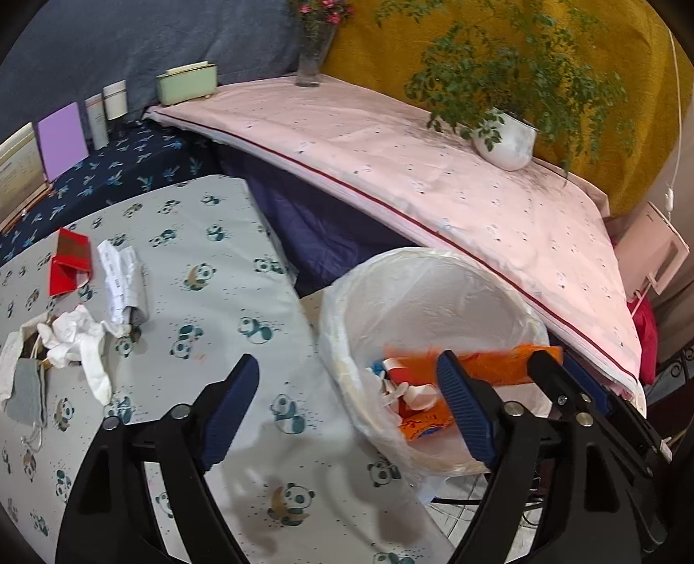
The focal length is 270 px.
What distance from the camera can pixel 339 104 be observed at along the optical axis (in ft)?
2.186

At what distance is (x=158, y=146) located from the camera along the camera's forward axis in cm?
52.8

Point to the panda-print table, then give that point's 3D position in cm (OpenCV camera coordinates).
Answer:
[238, 303], at (-10.2, 2.0, 24.3)

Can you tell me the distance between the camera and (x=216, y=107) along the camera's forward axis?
56.0 centimetres

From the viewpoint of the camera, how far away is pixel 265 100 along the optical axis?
2.037 ft

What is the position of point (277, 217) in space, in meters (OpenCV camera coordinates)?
(-0.190, -0.176, 0.719)

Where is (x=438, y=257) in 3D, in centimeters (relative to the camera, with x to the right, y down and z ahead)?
(11.0, -2.9, 31.4)

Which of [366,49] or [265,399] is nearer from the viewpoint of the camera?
[265,399]

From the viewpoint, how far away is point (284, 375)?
0.204 m

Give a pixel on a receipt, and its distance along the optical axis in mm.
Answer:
[121, 280], 208 mm

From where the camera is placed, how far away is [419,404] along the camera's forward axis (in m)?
0.378

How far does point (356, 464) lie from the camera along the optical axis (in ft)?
0.545

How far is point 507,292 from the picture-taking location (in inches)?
11.42

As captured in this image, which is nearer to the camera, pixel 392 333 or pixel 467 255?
pixel 467 255

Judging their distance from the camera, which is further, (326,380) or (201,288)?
(201,288)

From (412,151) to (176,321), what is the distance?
488 millimetres

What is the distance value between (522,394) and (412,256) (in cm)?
20.8

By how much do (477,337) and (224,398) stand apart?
35.2cm

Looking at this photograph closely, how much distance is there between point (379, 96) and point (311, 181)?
2.389 ft

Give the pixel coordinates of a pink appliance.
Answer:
[655, 253]

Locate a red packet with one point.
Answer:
(69, 263)

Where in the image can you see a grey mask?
[27, 387]
